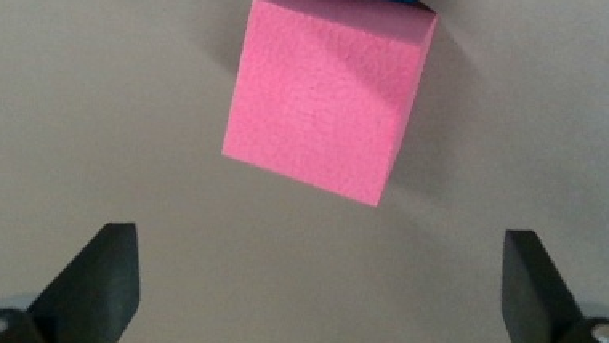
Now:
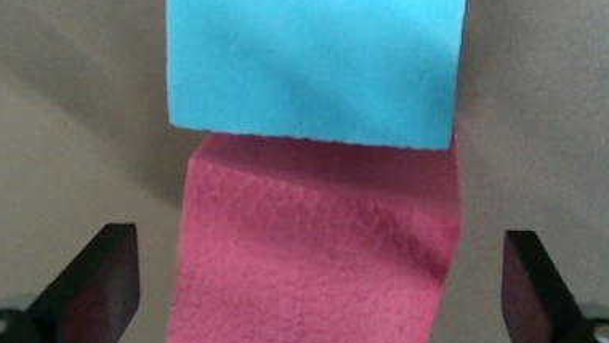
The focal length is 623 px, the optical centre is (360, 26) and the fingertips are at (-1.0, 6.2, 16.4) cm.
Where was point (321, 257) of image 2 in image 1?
[330, 69]
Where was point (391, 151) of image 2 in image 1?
[379, 1]
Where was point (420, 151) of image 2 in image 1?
[398, 2]
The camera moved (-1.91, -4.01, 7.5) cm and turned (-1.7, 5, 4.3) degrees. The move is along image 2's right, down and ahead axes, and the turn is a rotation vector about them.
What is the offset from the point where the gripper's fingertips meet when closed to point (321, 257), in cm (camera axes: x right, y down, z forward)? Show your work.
In image 1: (330, 69)
Lens distortion: small
Without the rotation = (330, 69) rotated by (1.7, -5, -4.3) degrees = (278, 55)
Parallax in y = 55 - 257 = -202 px
Pixels from centre = 55 - 26 = 29 px
Depth = (focal length × move down - pixels from centre × move ahead) / parallax = (623 × (-4.01) - 29 × 7.5) / (-202) = (-2498.23 - 217.5) / (-202) = -2715.73 / (-202) = 13.4 cm
Right of the camera = (x - centre x) × depth / focal length = (321 - 360) × 13.4 / 623 = -0.8 cm
Down from the camera = (y - centre y) × depth / focal length = (257 - 26) × 13.4 / 623 = 5.0 cm
From the fingertips = (right, down, depth) - fingertips = (-0.8, 5.0, 13.4) - (-1.0, 6.2, 16.4) = (0.2, -1.2, -3.0) cm
Would the fingertips close on that exact spot? maybe
